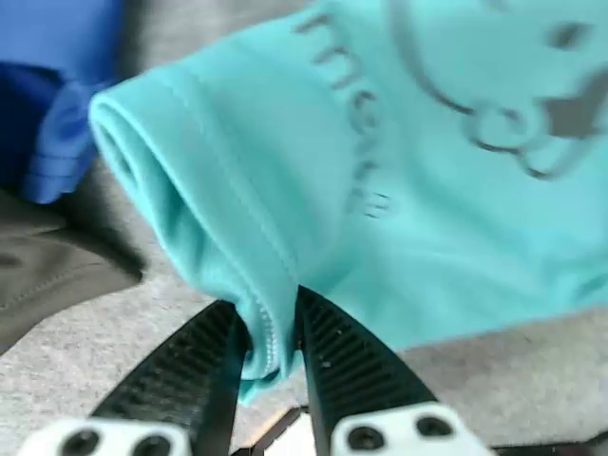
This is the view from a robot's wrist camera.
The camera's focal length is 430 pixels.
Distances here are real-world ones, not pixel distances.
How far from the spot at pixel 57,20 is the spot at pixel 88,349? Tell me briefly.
~15.6cm
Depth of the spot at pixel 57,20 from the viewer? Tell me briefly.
Maybe 10.9cm.
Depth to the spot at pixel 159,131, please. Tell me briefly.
10.2cm.
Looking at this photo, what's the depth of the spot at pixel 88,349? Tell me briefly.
About 21.0cm from the camera.
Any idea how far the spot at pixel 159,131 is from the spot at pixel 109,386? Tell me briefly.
approx 17.7cm
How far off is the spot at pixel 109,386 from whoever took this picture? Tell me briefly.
The spot at pixel 109,386 sits about 22.8cm away.
